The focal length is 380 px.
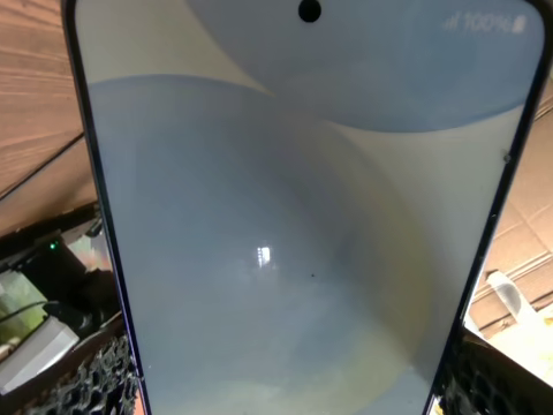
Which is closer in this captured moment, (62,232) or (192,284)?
(192,284)

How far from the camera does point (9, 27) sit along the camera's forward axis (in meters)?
0.223

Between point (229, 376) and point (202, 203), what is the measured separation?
0.047 meters

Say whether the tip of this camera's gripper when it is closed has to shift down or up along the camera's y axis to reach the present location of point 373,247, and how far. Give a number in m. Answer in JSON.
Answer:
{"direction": "up", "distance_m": 0.026}

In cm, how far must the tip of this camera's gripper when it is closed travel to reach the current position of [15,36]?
25.1

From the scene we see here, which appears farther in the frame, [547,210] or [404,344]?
[547,210]

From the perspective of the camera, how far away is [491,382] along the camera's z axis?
6.8 centimetres

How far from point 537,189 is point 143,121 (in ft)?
3.208

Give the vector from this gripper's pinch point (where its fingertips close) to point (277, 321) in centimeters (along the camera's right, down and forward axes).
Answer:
(-0.4, -0.9, -1.1)

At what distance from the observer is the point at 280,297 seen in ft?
0.266

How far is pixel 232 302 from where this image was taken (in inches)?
3.24

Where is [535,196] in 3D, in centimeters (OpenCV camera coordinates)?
(59.7, -2.5, 82.8)

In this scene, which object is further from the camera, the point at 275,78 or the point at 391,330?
the point at 391,330

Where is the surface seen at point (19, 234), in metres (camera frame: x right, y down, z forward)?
(-0.325, 0.034, 0.486)

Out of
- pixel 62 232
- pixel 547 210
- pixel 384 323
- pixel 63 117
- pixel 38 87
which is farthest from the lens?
pixel 547 210

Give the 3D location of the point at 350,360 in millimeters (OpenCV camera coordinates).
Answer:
(17, 36, 87)

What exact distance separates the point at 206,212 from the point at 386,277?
3.9 cm

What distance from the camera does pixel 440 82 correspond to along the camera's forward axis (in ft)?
0.192

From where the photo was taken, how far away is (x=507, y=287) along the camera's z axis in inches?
35.66

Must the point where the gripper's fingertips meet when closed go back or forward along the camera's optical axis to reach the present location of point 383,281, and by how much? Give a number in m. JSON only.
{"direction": "back", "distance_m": 0.018}

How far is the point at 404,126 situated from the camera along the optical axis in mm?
63

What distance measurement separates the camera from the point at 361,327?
0.269 ft

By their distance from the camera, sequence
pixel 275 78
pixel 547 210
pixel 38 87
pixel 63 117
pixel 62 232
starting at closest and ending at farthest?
pixel 275 78 < pixel 38 87 < pixel 63 117 < pixel 62 232 < pixel 547 210

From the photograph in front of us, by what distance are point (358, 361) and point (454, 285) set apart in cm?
2.9

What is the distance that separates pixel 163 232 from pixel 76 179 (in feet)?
1.542

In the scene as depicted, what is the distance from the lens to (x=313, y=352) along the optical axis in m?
0.087

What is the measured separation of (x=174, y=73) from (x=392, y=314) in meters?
0.064
